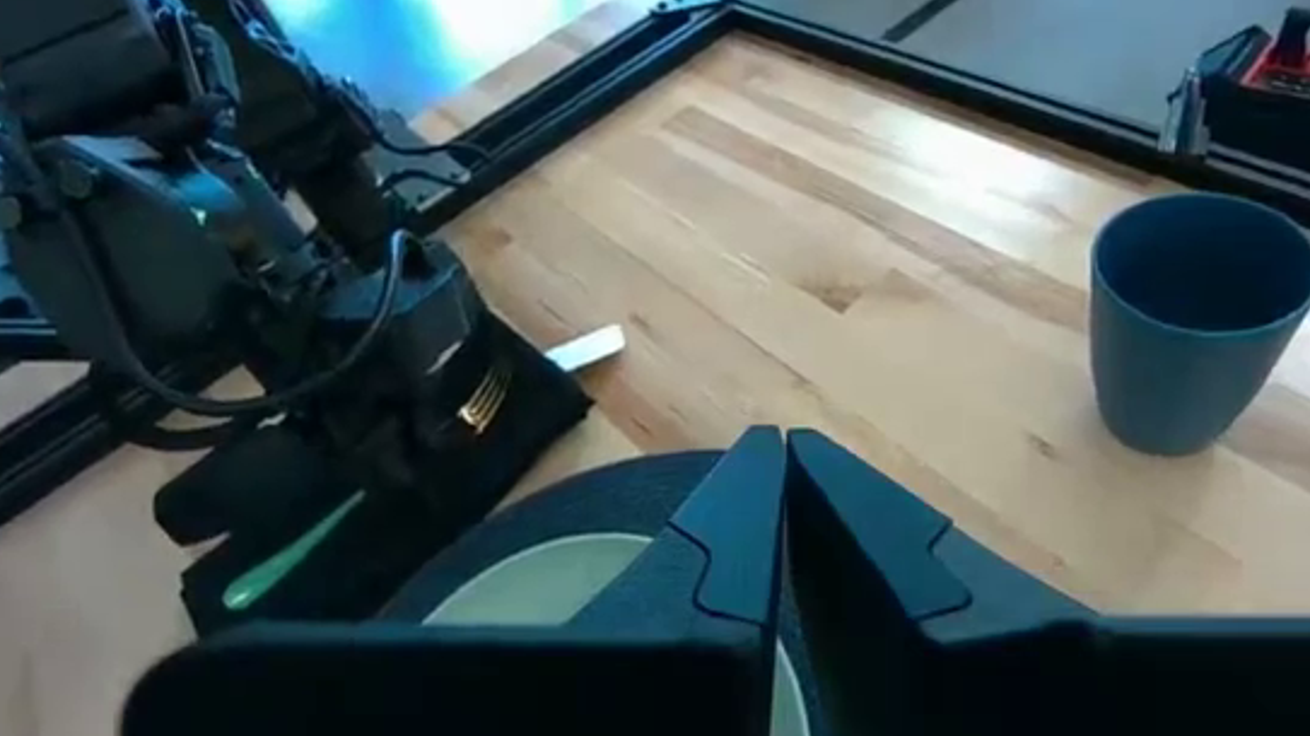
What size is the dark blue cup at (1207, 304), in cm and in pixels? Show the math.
Physical span ≈ 11.1 cm
Edge pixels: (1207, 194), (1207, 445)
Span in the image = 445 - 194 = 251 px
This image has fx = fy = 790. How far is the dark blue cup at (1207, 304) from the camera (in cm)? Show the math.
Depth = focal length · physical span / span in the image = 790 · 11.1 / 251 = 34.9 cm
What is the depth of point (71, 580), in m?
0.473
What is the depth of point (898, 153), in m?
0.553
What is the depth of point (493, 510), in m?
0.433
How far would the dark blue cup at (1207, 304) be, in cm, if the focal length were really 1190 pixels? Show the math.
Depth = focal length · physical span / span in the image = 1190 · 11.1 / 251 = 52.6 cm
